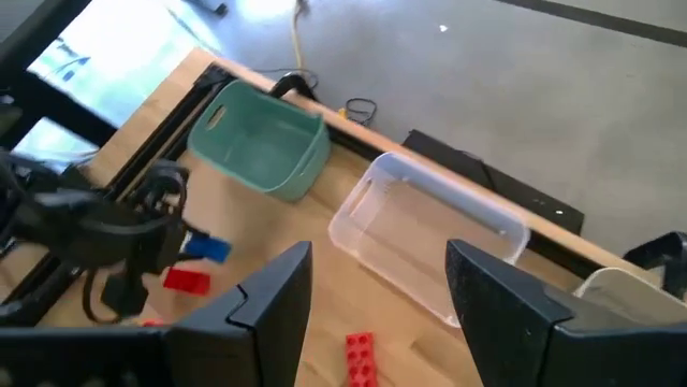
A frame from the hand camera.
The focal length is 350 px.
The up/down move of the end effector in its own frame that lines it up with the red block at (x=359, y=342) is 26 centimetres down.
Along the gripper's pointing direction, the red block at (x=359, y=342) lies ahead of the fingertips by 24 centimetres.
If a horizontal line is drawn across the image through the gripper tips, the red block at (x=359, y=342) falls below it.
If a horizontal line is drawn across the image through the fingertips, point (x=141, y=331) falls below it.
